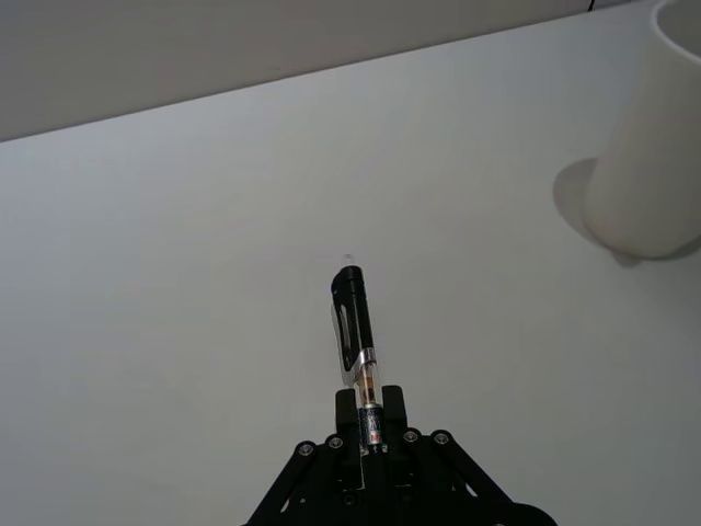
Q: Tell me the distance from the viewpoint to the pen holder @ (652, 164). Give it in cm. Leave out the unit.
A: 20.3
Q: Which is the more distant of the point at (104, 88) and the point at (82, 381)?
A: point at (104, 88)
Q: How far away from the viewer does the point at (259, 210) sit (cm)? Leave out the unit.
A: 26.7
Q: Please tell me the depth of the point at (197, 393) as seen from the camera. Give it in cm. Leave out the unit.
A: 19.7
